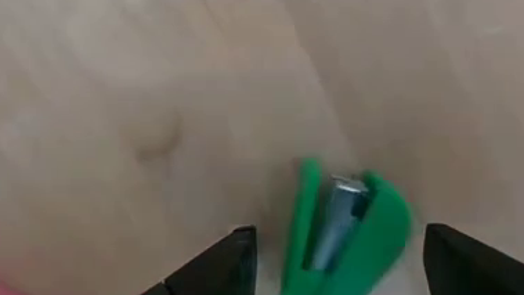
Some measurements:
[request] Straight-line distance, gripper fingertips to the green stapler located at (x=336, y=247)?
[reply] 0.9 cm
